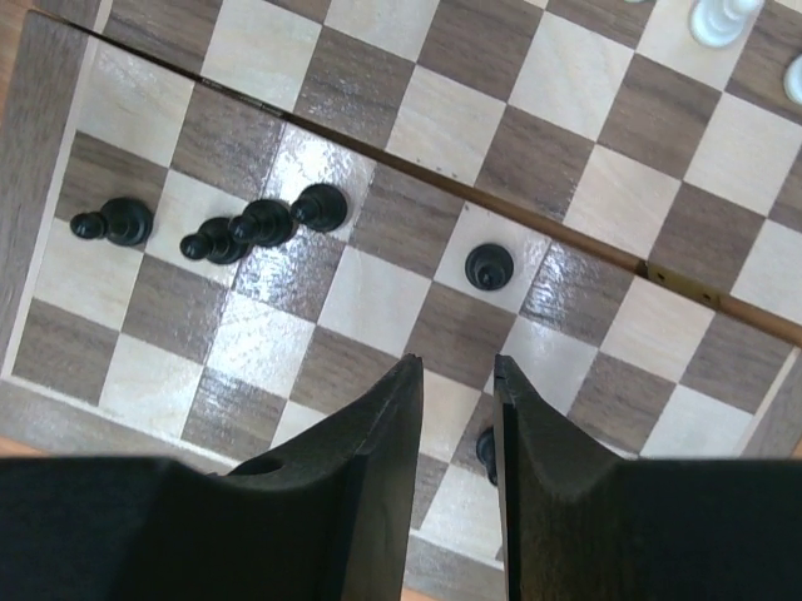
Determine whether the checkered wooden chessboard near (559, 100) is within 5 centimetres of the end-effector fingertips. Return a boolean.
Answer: False
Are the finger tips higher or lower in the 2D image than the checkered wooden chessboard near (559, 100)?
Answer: Lower
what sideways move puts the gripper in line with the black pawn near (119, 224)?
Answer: 10.6 centimetres left
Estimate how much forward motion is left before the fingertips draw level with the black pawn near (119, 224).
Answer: 4.3 centimetres
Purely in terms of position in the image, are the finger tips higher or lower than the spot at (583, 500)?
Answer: Higher
